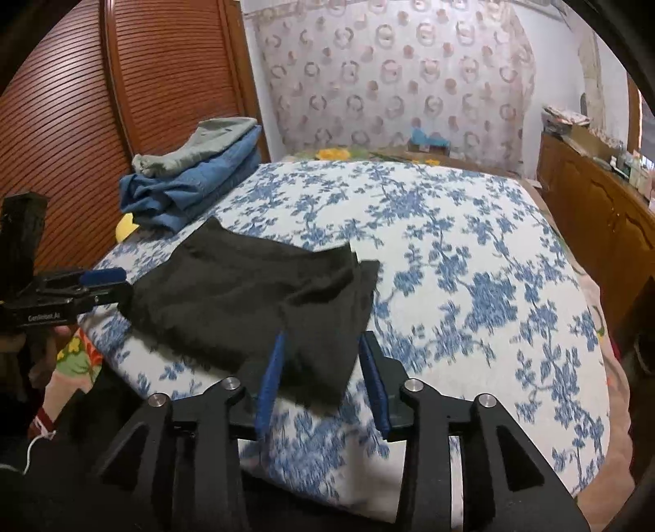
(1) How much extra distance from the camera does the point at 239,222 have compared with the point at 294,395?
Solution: 18.1cm.
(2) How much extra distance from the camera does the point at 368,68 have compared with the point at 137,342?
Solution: 129.8cm.
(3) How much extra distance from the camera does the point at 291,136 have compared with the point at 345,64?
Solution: 61.4cm.
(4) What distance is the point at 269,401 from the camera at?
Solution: 8.0cm.
